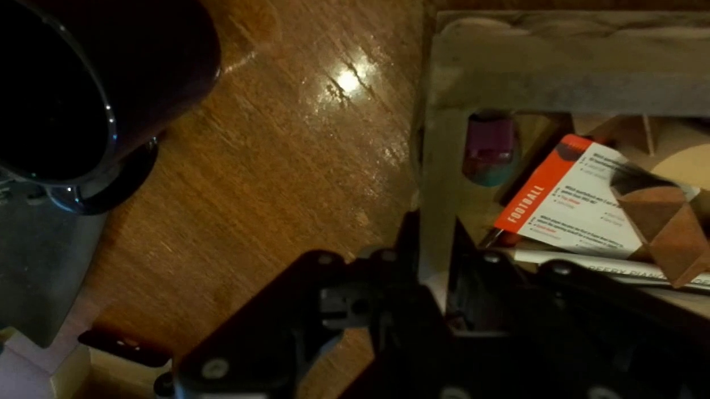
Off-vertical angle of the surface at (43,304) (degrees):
78 degrees
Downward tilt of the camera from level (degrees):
56 degrees
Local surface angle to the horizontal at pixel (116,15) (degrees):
89 degrees
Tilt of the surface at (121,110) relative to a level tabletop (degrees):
89 degrees
